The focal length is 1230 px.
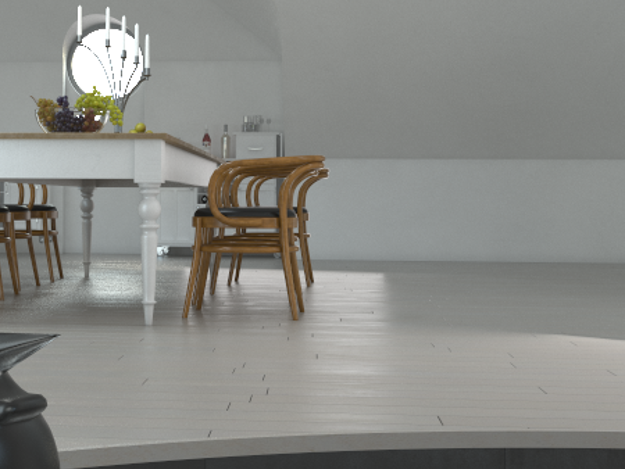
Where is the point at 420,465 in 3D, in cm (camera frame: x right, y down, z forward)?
(24, 52, 284)

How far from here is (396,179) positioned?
1110 cm

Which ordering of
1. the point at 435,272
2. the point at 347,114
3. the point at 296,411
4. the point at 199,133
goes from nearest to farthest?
the point at 296,411
the point at 435,272
the point at 347,114
the point at 199,133

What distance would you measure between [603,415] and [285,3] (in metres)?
6.83

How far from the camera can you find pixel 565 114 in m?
10.6

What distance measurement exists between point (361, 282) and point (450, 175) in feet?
10.7

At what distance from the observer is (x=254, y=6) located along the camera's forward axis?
403 inches

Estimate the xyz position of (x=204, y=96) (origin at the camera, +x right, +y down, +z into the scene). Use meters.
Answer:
(-1.04, -1.33, 11.80)

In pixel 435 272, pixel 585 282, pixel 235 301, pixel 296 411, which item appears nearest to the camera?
pixel 296 411

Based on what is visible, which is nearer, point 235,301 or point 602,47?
point 235,301

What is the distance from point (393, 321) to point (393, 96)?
5.19m

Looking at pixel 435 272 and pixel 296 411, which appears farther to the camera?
pixel 435 272

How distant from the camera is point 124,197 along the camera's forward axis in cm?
1196

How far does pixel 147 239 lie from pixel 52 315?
2.39 ft

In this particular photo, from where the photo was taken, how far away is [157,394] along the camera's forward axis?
3284mm

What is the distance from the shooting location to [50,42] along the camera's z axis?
38.0 ft

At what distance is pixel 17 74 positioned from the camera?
1179 centimetres

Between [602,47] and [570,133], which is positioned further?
[570,133]

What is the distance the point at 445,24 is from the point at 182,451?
7477mm

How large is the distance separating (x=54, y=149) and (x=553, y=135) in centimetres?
660

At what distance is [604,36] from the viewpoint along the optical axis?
9.83 meters

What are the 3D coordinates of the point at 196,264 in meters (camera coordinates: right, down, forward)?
(-0.52, 0.13, 5.46)

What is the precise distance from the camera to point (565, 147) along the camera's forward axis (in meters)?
11.0
